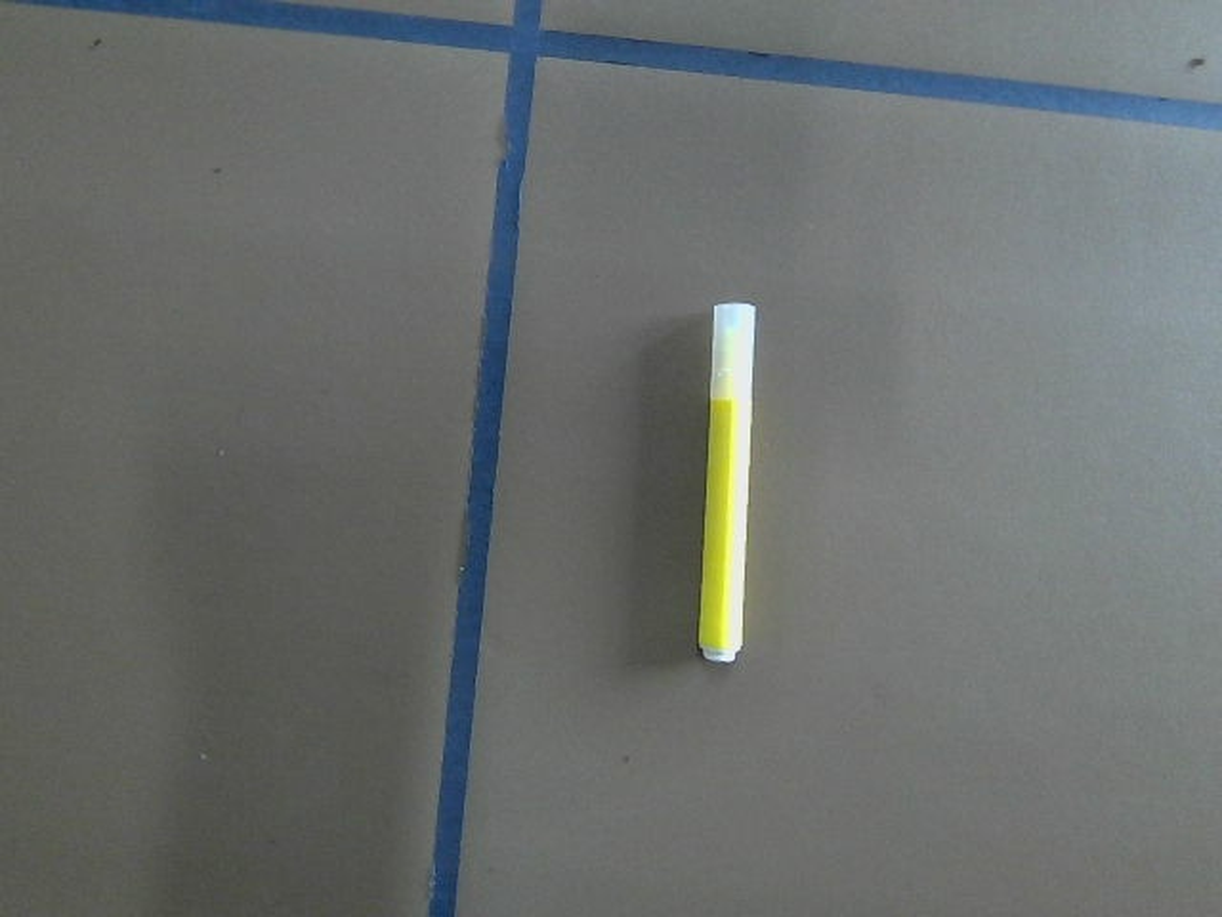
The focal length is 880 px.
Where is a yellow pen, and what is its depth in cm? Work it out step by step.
Location: (724, 482)
Endpoints: (718, 662), (735, 305)
Span in the image = sqrt((735 - 718)^2 + (662 - 305)^2) = 357 px
Physical span: about 13.4 cm
Depth = focal length * physical span / span in the image = 880 * 13.4 / 357 = 33.0 cm
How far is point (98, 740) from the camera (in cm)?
33.3
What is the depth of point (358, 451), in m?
0.336
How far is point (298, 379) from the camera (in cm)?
33.4
